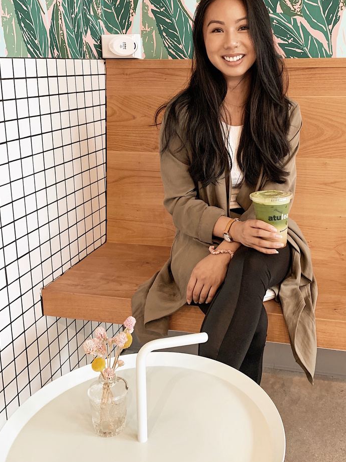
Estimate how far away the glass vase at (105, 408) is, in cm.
79.6
